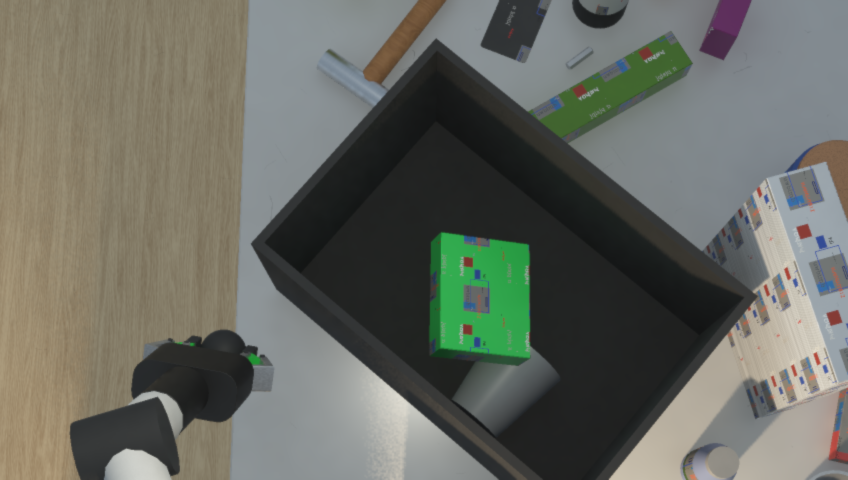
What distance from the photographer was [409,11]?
60.59 inches

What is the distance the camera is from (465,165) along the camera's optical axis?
59.68 inches

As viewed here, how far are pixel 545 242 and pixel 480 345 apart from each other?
0.196 meters

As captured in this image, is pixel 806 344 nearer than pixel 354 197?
Yes

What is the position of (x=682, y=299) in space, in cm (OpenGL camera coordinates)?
(25.9, -6.0, -140.9)

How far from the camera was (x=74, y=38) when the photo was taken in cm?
219.6

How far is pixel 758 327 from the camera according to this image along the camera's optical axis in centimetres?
135.1

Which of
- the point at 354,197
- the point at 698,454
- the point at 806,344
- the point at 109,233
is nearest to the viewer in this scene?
the point at 806,344

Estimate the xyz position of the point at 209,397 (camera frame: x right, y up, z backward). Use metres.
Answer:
(-0.178, -0.131, -1.168)

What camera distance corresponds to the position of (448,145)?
1.521 meters

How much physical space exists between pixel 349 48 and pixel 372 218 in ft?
0.642

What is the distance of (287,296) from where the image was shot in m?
1.460

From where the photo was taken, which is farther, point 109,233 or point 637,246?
point 109,233

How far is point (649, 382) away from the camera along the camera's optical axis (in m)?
1.463

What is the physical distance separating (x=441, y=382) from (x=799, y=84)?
0.512 metres

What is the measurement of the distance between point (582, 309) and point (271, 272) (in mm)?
339

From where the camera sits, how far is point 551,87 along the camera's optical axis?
5.047 feet

